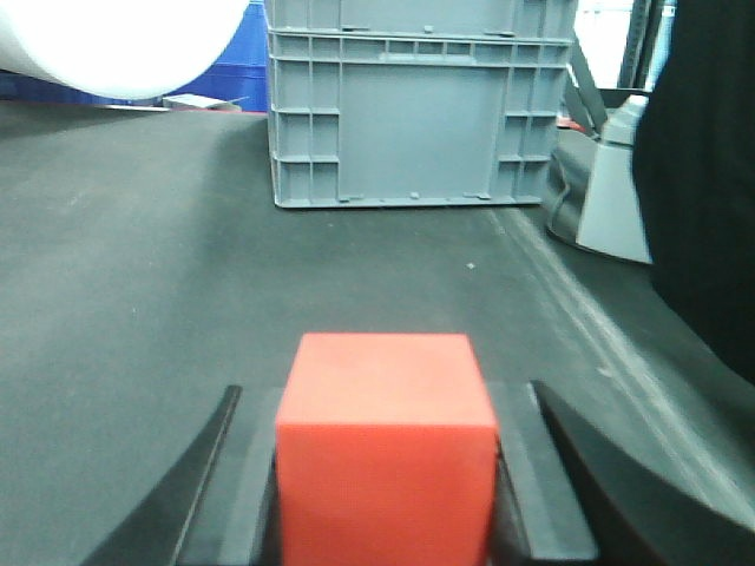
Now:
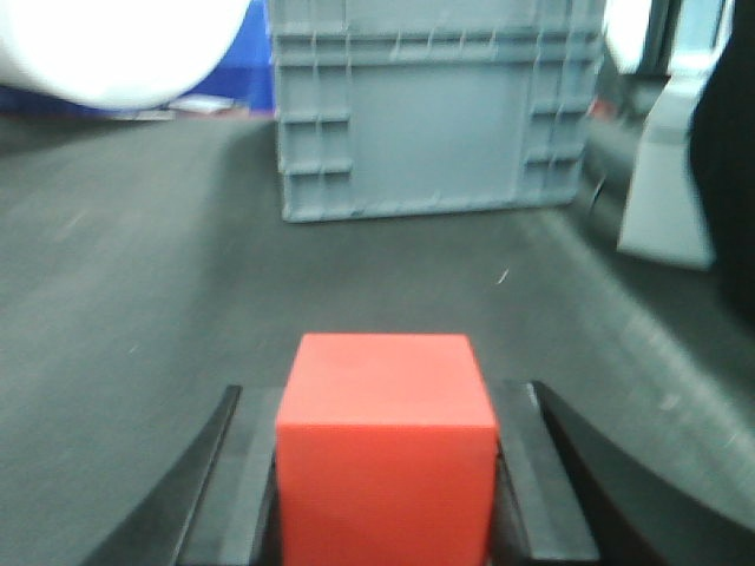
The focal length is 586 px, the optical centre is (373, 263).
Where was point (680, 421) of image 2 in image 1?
[613, 388]
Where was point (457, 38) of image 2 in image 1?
[440, 42]
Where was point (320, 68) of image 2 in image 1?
[315, 65]
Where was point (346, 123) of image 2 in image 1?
[336, 117]
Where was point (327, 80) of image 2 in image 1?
[320, 77]
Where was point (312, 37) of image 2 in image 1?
[309, 34]
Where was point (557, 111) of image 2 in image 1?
[528, 115]
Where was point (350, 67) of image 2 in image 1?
[343, 66]
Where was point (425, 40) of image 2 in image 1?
[412, 43]
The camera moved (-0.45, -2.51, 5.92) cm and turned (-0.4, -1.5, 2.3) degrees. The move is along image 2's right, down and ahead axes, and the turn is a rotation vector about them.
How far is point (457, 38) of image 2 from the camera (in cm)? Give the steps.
In image 1: (440, 42)
Lens distortion: small
Without the rotation = (440, 42) rotated by (0.4, 1.5, -2.3) degrees = (447, 34)
Parallax in x = 447 − 457 = -10 px
Pixels from centre = 447 − 373 = 74 px
Depth = (focal length × move right − pixels from centre × move ahead) / parallax = (586 × (-0.45) − 74 × 5.92) / (-10) = (-263.7 − 438.08) / (-10) = -701.78 / (-10) = 70.2 cm
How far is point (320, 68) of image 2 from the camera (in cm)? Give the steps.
In image 1: (315, 65)
Lens distortion: small
Without the rotation = (315, 65) rotated by (0.4, 1.5, -2.3) degrees = (322, 63)
Parallax in y = 63 − 68 = -5 px, too small to triangulate
Depth ≈ 69.1 cm
